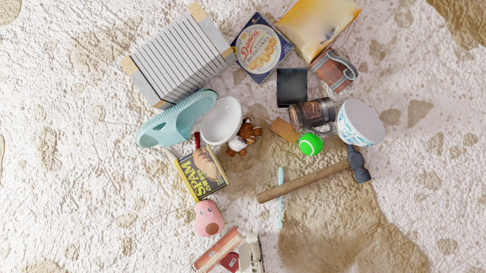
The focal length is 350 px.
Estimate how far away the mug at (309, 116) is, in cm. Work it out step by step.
Edge pixels: (289, 115), (335, 115)
Actual size across the line of sight ≈ 12.9 cm
Size in pixels = 335 - 289 = 46 px
Distance from the camera = focal length · actual size / size in pixels = 350 · 12.9 / 46 = 98.2 cm
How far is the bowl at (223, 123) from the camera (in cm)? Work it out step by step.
Edge pixels: (221, 97), (221, 144)
Actual size across the line of sight ≈ 13.4 cm
Size in pixels = 144 - 97 = 47 px
Distance from the camera = focal length · actual size / size in pixels = 350 · 13.4 / 47 = 99.8 cm
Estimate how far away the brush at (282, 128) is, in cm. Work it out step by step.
Edge pixels: (259, 113), (297, 138)
Actual size across the line of sight ≈ 13.2 cm
Size in pixels = √((297 - 259)² + (138 - 113)²) = 45 px
Distance from the camera = focal length · actual size / size in pixels = 350 · 13.2 / 45 = 102.7 cm
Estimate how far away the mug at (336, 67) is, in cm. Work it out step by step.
Edge pixels: (318, 55), (349, 84)
Actual size across the line of sight ≈ 11.5 cm
Size in pixels = √((349 - 318)² + (84 - 55)²) = 42 px
Distance from the camera = focal length · actual size / size in pixels = 350 · 11.5 / 42 = 95.8 cm
